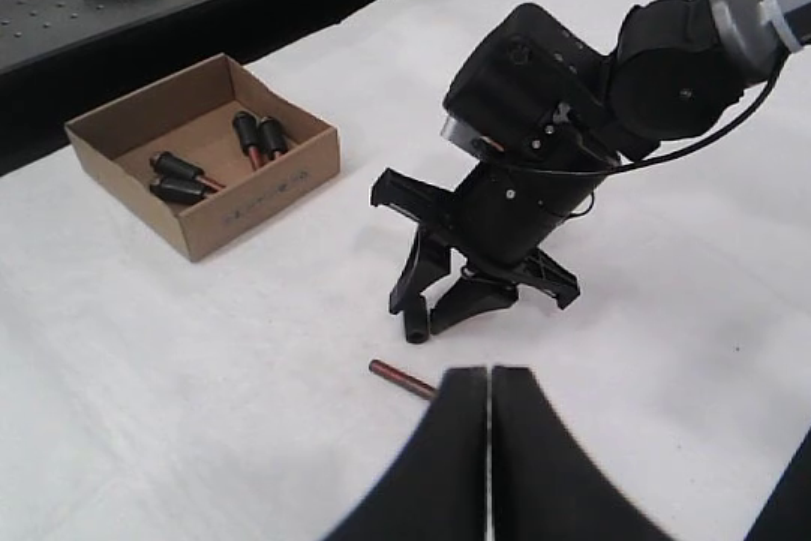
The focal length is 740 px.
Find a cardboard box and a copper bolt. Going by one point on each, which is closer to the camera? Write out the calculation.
Cardboard box: at (182, 114), depth ≈ 66.6 cm
Copper bolt: at (387, 372), depth ≈ 51.0 cm
Compare the depths: 51.0 < 66.6
Closer: copper bolt
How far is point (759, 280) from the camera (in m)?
0.604
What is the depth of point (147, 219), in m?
0.582
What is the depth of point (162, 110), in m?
0.650
